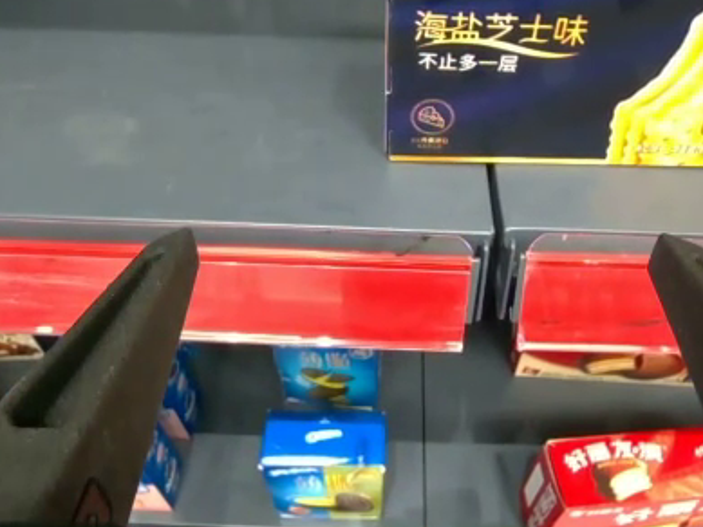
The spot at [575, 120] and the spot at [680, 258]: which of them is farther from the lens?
It's the spot at [575, 120].

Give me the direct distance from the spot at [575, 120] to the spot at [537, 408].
Estimated: 430 millimeters.

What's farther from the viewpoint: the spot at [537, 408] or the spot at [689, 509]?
It would be the spot at [537, 408].

